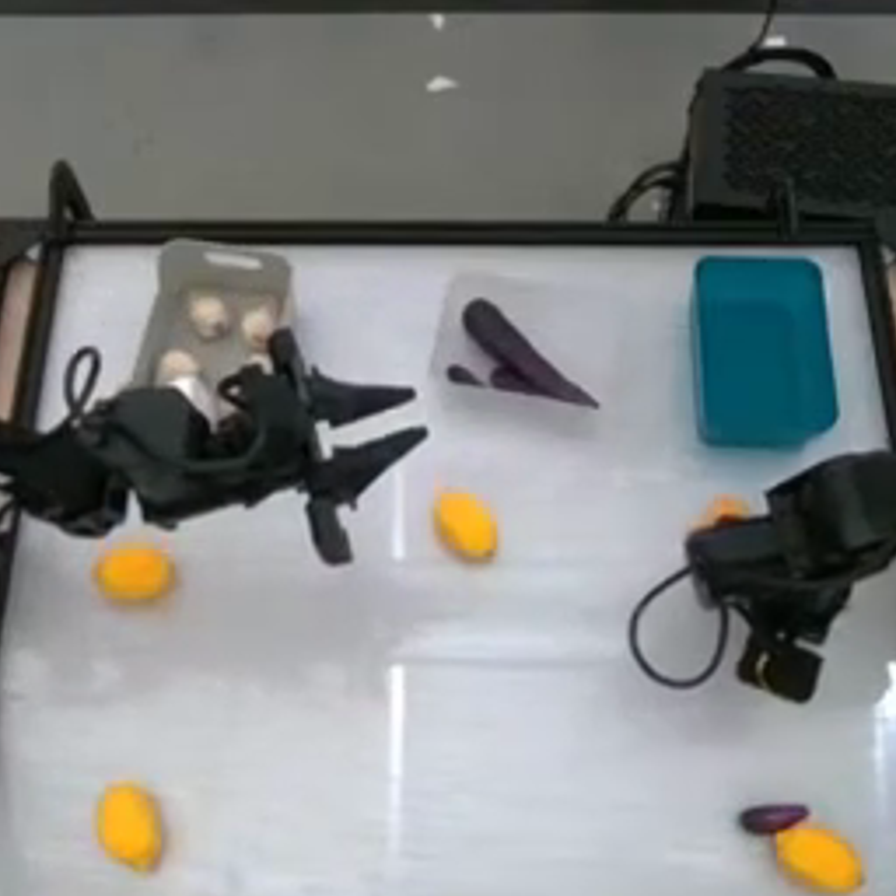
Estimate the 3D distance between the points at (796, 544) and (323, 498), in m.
0.334
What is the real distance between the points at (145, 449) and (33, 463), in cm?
10.6
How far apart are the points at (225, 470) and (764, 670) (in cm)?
44.5
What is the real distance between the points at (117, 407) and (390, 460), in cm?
20.0
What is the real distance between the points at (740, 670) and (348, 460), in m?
0.359
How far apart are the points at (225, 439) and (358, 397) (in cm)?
10.2
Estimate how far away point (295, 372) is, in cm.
85.8
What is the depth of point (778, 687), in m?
0.871
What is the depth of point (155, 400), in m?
0.744
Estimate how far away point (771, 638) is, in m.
0.885
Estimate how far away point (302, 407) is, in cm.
84.3
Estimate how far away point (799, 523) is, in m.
0.794
